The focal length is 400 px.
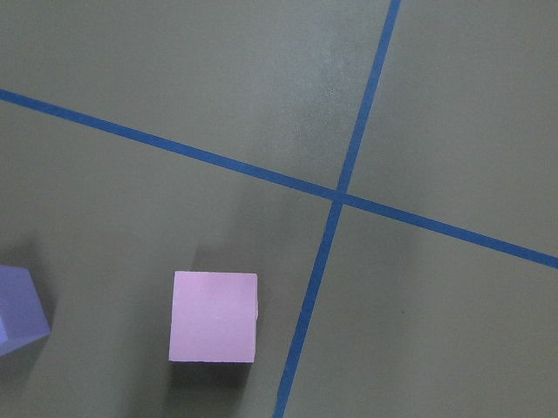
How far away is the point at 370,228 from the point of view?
0.372 meters

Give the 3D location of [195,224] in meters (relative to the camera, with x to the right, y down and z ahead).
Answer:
(-0.076, 0.015, 0.367)

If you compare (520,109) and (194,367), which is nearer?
(194,367)

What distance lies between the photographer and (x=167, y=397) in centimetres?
33.6

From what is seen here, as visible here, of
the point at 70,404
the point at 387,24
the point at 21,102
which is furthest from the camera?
the point at 387,24

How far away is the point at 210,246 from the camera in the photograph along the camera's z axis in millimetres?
363

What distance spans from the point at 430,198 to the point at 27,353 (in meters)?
0.380

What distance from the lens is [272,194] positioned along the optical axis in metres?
0.375

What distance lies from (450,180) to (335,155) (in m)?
0.113

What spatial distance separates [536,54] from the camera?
41.6cm

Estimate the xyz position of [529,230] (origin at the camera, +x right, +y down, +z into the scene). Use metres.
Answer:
(0.236, 0.022, 0.378)

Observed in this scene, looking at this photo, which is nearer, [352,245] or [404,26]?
[352,245]

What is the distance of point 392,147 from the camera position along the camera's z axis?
1.277 feet

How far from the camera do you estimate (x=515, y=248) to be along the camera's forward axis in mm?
373

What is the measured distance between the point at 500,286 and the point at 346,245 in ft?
0.474

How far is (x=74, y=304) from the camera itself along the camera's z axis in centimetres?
34.7

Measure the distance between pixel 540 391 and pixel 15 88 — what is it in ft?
1.830

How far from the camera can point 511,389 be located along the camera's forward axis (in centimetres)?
34.8

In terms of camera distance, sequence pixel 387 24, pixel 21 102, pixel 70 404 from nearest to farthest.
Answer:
pixel 70 404 < pixel 21 102 < pixel 387 24

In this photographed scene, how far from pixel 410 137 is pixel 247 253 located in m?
0.194

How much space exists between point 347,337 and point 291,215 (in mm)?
118

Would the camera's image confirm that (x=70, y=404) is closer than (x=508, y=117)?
Yes

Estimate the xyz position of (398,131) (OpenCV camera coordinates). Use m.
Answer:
(0.116, -0.075, 0.393)
